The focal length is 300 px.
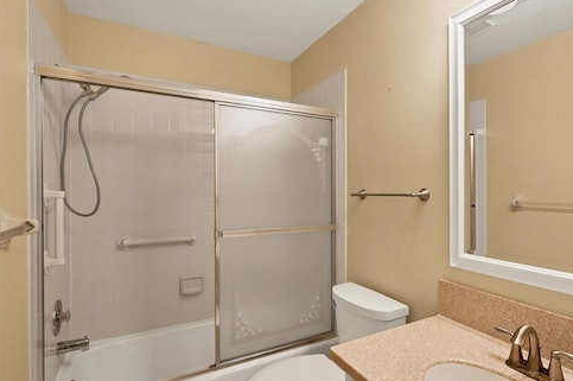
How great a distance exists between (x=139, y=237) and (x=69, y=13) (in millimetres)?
1493

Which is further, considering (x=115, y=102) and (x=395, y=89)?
(x=115, y=102)

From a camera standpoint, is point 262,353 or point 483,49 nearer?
point 483,49

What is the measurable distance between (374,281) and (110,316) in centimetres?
179

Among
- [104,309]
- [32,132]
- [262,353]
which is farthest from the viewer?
[104,309]

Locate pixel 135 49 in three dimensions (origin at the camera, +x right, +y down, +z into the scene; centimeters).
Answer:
(-102, -98, 221)

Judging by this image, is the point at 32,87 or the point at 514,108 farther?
the point at 32,87

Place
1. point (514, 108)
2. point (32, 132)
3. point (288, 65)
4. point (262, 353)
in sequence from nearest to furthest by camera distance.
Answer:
1. point (514, 108)
2. point (32, 132)
3. point (262, 353)
4. point (288, 65)

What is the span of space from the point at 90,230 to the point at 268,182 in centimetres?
126

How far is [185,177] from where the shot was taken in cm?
236

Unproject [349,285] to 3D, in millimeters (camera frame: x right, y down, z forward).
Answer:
(381, 559, 1716)

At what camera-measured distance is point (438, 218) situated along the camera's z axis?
125 centimetres

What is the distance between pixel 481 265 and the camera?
41.3 inches

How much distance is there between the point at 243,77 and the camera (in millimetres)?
2512

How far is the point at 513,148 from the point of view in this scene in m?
0.99

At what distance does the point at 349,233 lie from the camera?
1.88 metres

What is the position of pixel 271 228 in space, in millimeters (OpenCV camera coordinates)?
(-78, 227, 1796)

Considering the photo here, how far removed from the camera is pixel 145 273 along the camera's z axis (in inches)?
88.9

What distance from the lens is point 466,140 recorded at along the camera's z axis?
1.13 meters

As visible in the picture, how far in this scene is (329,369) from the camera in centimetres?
143

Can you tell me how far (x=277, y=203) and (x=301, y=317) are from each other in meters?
0.74

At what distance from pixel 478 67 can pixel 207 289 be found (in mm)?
2244

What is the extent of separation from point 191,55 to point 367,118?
4.79ft
